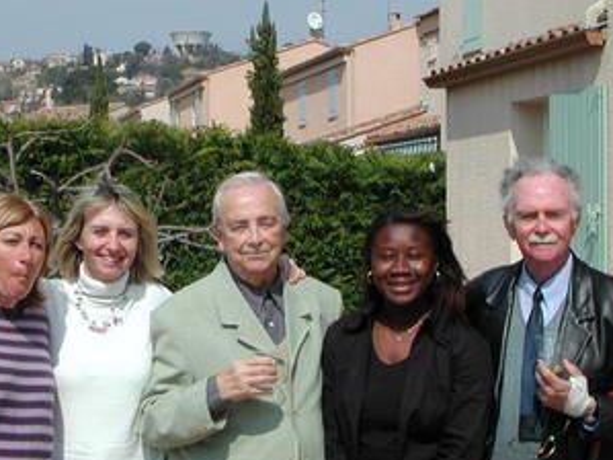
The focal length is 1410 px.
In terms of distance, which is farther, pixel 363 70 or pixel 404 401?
pixel 363 70

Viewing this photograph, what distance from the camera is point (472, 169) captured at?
35.3ft

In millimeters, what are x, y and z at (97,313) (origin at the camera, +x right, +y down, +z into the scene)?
(-544, 216, 3652)

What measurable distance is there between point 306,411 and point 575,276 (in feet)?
2.43

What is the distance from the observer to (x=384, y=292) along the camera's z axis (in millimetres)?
3515

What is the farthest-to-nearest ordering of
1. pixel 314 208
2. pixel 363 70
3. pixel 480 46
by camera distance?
pixel 363 70
pixel 314 208
pixel 480 46

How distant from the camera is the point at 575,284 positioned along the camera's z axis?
3.50 meters

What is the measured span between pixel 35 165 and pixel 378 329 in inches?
418

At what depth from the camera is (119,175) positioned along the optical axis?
1362 centimetres

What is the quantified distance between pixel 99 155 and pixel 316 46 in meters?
27.9

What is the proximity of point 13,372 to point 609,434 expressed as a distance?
56.0 inches

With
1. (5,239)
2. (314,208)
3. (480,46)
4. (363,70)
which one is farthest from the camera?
(363,70)

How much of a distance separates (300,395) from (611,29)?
5.32 metres

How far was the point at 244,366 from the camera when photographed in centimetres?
326

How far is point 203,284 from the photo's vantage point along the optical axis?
3587 mm

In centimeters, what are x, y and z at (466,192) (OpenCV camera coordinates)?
(123, -29, 1097)

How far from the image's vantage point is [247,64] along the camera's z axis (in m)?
39.3

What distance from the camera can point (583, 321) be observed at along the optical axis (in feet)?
11.3

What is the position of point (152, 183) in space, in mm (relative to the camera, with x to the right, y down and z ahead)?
(-1447, -434, 13239)

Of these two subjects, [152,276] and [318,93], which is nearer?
[152,276]

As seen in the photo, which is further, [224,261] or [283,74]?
[283,74]

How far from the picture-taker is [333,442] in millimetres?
3495

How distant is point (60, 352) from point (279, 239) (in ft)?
2.07
